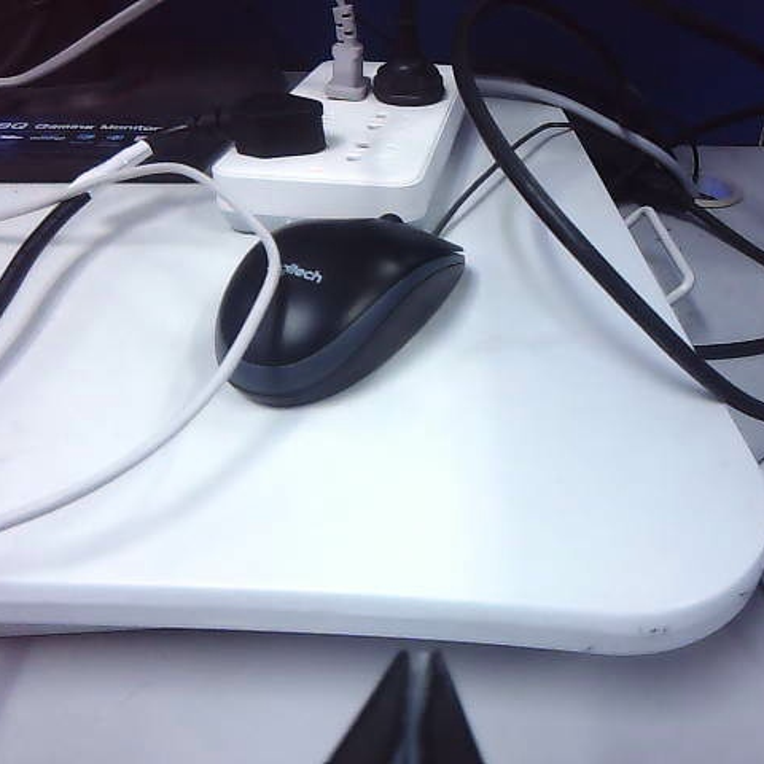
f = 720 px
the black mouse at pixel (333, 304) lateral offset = 4.4 centimetres left
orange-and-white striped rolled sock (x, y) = orange-and-white striped rolled sock not visible
